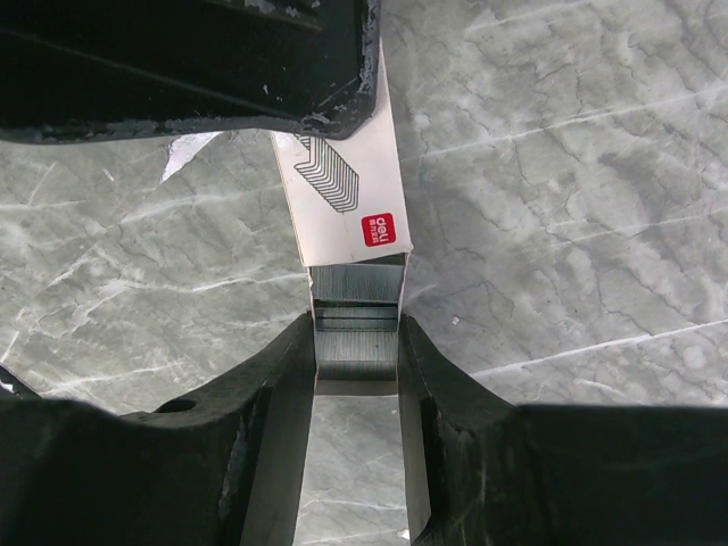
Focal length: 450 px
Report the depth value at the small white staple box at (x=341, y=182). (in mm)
Maybe 115 mm.
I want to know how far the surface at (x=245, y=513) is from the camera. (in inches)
That's 2.6 in.
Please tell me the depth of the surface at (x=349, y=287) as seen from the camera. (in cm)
About 12.9 cm.
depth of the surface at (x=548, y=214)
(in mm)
133 mm or so.
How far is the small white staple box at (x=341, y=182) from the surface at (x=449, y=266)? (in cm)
4.7 cm
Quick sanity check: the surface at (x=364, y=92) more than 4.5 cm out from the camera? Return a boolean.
True
